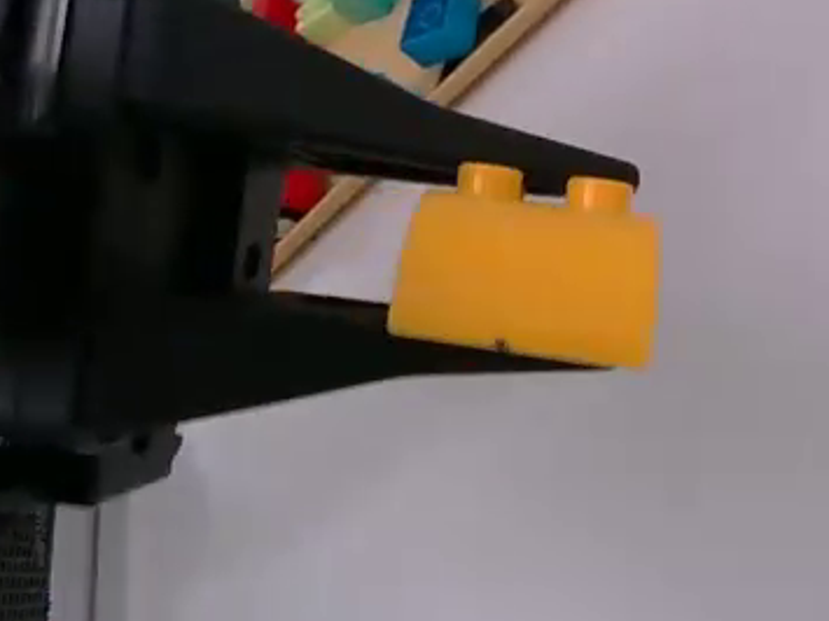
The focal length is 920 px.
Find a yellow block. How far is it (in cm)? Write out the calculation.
Location: (510, 271)
Edge pixels: (404, 243), (658, 281)
Apparent size = √((658 - 404)² + (281 - 243)²) = 257 px
True size ≈ 3.5 cm
Depth = focal length · true size / apparent size = 920 · 3.5 / 257 = 12.5 cm
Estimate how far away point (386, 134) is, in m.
0.137
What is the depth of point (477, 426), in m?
0.337
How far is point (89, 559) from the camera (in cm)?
45.2
